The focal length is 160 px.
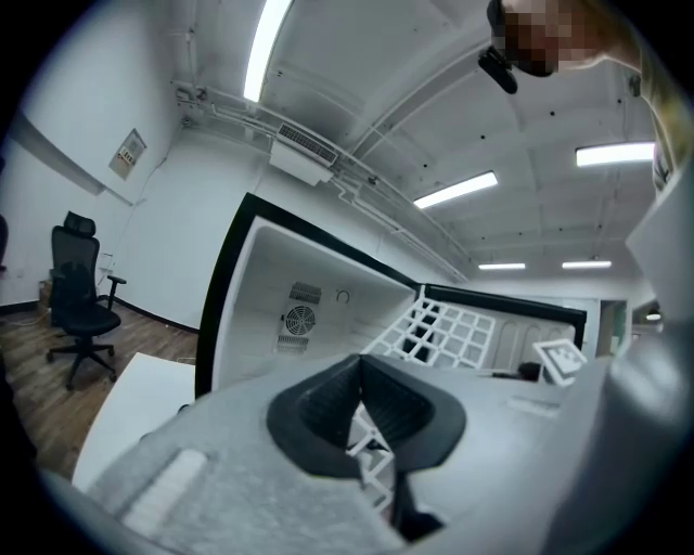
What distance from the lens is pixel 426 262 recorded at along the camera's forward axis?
14.333 feet

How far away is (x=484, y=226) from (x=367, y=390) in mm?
4751

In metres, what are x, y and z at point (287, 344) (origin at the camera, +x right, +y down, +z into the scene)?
(-0.170, 0.183, 0.407)

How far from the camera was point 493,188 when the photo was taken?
221.2 cm

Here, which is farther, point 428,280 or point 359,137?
point 428,280

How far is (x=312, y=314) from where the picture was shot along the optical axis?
45.0 centimetres

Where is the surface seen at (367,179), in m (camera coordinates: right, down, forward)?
(0.295, -1.817, 2.789)

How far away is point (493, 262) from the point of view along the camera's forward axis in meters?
4.221

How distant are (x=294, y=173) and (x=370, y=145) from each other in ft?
4.322

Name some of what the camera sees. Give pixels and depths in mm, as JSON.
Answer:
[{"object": "round vent", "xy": [301, 320], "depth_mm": 428}, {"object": "fridge", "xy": [271, 292], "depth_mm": 378}]

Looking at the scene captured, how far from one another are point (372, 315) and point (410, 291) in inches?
5.65

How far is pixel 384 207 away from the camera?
3.202 m

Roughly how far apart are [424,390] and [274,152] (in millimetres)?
2940

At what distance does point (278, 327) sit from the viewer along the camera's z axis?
1.280 feet

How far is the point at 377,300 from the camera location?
47.6 centimetres

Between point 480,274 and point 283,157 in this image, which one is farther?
point 480,274

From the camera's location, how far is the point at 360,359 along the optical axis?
0.332ft

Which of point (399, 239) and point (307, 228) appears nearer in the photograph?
point (307, 228)
